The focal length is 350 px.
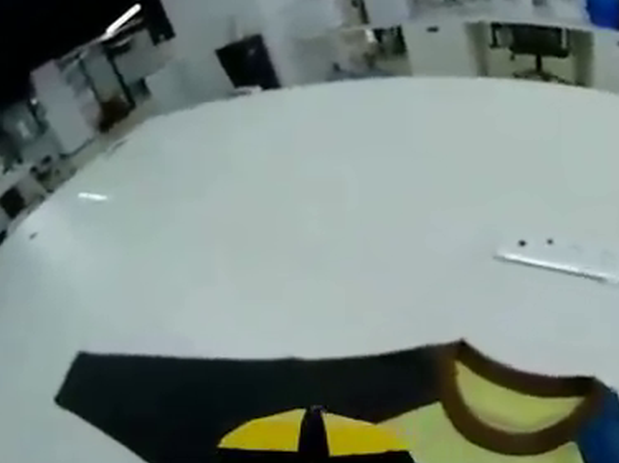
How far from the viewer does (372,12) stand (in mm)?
1948

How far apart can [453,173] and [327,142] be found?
266mm

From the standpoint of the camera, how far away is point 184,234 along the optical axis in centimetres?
54.7

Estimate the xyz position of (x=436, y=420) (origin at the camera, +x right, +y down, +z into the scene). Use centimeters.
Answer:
(9.4, 13.8, 21.8)

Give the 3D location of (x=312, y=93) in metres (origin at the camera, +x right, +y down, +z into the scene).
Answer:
(0.008, -0.398, 0.949)

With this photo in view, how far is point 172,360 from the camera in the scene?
13.55 inches

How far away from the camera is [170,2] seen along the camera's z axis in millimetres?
2490

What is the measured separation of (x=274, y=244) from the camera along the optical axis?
1.473 ft

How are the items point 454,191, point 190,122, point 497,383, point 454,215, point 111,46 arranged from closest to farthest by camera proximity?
point 497,383
point 454,215
point 454,191
point 190,122
point 111,46

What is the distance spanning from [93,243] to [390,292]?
0.640 meters

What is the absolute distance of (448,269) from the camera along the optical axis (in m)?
0.332

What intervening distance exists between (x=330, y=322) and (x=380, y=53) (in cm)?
448.5

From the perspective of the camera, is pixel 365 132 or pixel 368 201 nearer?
pixel 368 201

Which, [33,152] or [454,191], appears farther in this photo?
[33,152]

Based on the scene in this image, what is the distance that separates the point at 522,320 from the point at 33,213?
5.494ft

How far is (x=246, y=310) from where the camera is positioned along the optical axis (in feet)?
1.219

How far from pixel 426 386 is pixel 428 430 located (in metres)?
0.037

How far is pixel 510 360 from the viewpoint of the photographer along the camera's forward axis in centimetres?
23.7

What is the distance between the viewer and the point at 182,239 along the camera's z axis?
534mm

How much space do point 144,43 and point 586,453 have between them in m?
7.657

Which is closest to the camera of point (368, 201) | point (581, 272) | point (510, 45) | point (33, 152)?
point (581, 272)

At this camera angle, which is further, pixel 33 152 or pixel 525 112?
pixel 33 152

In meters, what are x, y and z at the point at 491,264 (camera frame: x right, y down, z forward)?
(0.183, 0.030, 0.319)
